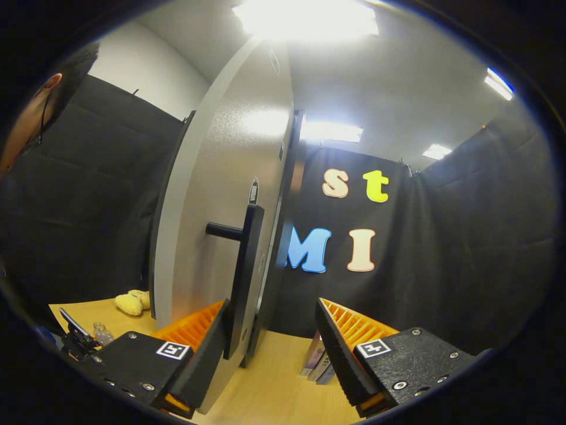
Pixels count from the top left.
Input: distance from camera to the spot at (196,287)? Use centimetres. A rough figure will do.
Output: 9 cm
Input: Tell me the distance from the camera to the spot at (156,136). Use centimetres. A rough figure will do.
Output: 69 cm
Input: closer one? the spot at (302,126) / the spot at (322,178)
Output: the spot at (302,126)
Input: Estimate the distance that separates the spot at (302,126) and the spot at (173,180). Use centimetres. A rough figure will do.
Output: 42 cm
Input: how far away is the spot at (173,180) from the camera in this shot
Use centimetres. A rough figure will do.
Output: 8 cm
